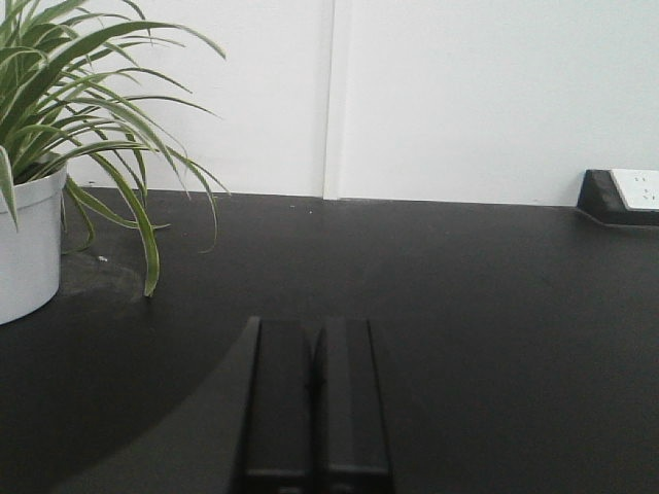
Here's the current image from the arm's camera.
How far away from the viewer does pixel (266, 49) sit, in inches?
30.5 in.
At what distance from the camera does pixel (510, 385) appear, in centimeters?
40.9 cm.
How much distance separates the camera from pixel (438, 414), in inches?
14.7 in.
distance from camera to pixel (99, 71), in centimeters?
75.0 cm.
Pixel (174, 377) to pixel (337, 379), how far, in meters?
0.340 m.
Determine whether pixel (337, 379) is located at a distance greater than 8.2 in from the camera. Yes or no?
No.
